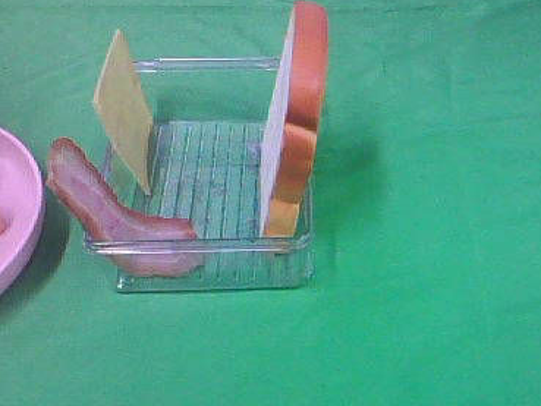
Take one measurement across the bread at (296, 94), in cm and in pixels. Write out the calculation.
True size ~ 13.9 cm
Edges: (273, 235), (312, 3)
Size in the image = sqrt((312 - 273)**2 + (235 - 3)**2) = 235 px
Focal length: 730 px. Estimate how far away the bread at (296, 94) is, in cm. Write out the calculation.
Distance = focal length * true size / size in the image = 730 * 13.9 / 235 = 43.2 cm
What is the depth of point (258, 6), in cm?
67.9
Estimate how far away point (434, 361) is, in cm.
43.1
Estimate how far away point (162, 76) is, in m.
0.607
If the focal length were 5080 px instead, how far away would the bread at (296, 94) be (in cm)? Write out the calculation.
Distance = focal length * true size / size in the image = 5080 * 13.9 / 235 = 300.5 cm
